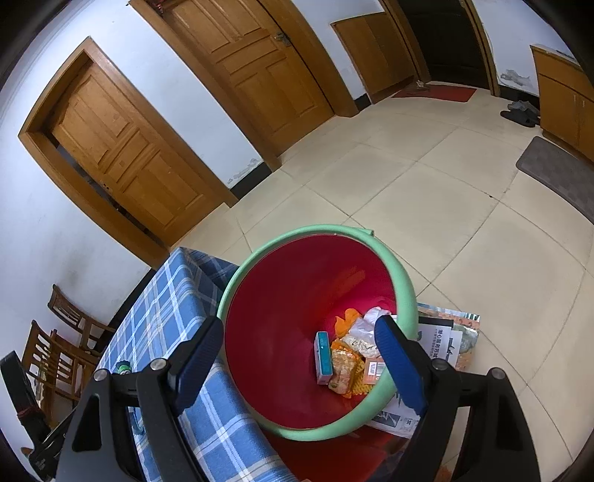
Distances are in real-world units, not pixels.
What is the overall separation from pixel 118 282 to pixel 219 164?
1448 millimetres

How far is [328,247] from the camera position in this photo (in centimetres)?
29.2

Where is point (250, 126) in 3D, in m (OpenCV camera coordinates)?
(-0.356, -0.980, 1.481)

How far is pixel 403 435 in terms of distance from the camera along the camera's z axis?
0.26 meters

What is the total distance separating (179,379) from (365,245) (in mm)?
214

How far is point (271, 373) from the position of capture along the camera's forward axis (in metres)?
0.32

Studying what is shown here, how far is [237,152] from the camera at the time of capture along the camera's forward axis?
156.0 cm

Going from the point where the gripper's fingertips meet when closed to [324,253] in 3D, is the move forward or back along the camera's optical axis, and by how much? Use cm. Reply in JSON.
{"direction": "forward", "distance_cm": 17.7}

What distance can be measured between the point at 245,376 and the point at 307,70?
7.435 feet

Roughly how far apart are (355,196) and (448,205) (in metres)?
0.48

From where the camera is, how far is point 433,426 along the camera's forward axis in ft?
0.14

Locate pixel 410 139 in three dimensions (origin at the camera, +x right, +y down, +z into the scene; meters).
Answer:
(0.700, -0.736, 1.151)

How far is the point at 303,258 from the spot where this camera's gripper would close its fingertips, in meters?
0.19

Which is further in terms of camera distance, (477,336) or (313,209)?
(313,209)

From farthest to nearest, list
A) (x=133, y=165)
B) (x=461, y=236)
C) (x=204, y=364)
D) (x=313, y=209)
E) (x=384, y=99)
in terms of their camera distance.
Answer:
(x=384, y=99) → (x=133, y=165) → (x=313, y=209) → (x=461, y=236) → (x=204, y=364)

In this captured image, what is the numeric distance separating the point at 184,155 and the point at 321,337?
62.64 inches

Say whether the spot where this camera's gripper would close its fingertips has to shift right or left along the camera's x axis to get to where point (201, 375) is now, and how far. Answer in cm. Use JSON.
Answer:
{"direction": "left", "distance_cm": 4.2}

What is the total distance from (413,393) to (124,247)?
212.0 centimetres

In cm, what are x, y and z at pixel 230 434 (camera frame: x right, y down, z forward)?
(-6.1, 15.9, 15.3)

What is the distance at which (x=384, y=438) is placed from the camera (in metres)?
0.28

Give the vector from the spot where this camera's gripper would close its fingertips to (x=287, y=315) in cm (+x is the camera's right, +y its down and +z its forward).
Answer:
(-1.8, 6.2, 25.1)

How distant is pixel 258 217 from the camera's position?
4.762ft

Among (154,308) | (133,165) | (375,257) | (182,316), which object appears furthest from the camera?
(133,165)

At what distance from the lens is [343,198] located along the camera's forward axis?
114.4 centimetres

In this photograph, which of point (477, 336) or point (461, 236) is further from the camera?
point (461, 236)

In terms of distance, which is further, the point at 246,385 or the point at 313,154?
the point at 313,154

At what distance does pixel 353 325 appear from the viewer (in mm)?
384
